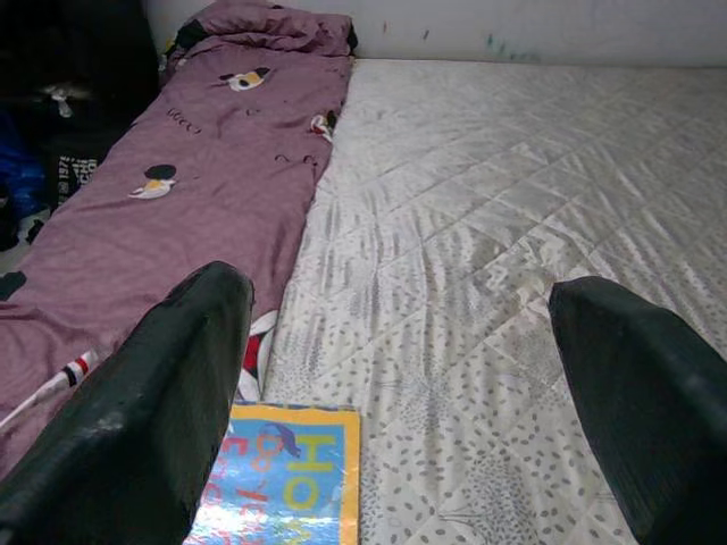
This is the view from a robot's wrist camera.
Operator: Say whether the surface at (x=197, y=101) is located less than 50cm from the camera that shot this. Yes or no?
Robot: No
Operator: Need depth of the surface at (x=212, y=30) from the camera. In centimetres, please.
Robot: Around 129.1cm
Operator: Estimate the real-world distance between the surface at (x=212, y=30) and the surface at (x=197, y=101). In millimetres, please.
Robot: Around 363mm
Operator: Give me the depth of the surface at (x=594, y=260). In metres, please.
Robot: Around 0.721m
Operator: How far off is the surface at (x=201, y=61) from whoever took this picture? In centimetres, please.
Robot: Around 124.3cm
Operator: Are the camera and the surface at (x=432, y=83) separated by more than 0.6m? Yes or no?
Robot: Yes
